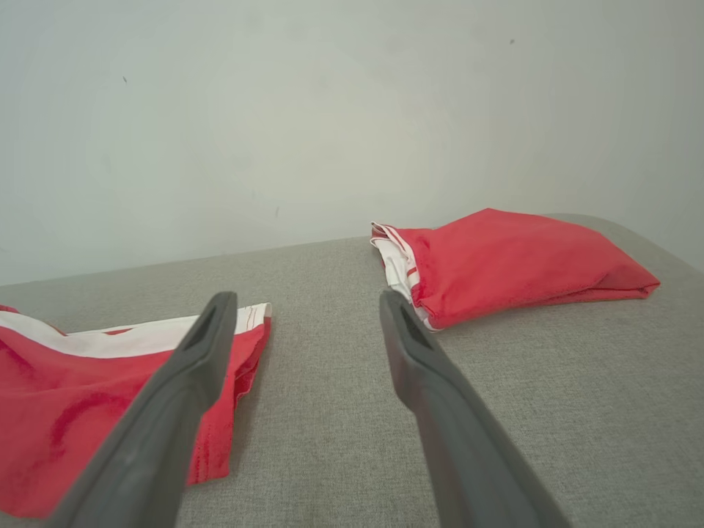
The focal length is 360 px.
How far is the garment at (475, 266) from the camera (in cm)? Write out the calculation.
Physical span ~ 18.2 cm
Edges: (387, 278), (619, 249)
Span in pixels = sqrt((619 - 387)**2 + (278 - 249)**2) = 234 px
Distance from the camera = focal length * physical span / span in pixels = 360 * 18.2 / 234 = 28.0 cm
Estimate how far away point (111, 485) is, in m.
0.055
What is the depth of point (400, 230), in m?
0.371
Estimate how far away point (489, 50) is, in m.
0.465
